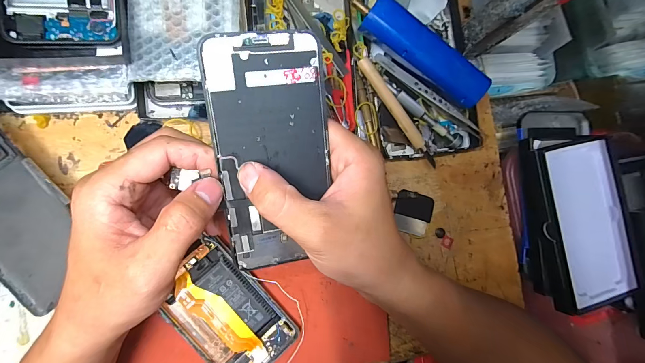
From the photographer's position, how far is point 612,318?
0.380 m

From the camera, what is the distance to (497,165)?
0.333m

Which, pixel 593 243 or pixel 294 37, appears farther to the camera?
pixel 593 243

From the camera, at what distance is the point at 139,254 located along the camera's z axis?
0.150m

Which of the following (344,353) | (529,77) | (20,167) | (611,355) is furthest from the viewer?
(529,77)

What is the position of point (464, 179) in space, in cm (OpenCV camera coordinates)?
(14.8, -0.2, 32.8)

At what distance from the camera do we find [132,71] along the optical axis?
236mm

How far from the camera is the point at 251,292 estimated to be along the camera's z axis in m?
0.270

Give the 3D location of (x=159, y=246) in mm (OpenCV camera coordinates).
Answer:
(-83, 33, 152)

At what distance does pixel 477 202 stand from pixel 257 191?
25.3 cm

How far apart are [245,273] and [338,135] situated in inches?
6.14

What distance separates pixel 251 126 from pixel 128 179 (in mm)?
73

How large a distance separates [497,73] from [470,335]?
366 mm

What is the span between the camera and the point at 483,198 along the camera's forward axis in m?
0.329

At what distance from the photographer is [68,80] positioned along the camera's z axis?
222 millimetres

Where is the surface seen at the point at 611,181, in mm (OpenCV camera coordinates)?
(304, 0, 338)

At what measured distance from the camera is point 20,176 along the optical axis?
0.231 m

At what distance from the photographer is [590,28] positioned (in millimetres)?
455

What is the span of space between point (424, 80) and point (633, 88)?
36.3 cm

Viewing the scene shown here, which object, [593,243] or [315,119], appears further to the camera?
[593,243]

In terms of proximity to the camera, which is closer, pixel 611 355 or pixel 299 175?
pixel 299 175

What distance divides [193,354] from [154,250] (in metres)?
0.163

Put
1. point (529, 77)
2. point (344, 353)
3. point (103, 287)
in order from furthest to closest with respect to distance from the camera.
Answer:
point (529, 77) → point (344, 353) → point (103, 287)
